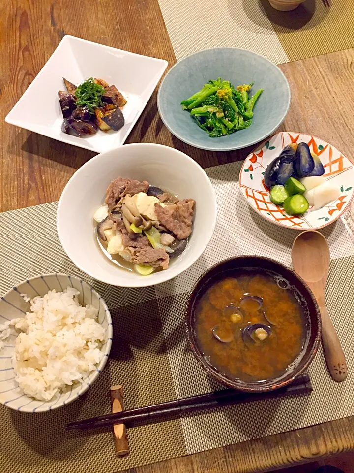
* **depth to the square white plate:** 55.6 cm
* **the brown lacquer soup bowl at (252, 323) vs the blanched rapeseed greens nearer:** the brown lacquer soup bowl
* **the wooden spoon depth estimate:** 40.9 cm
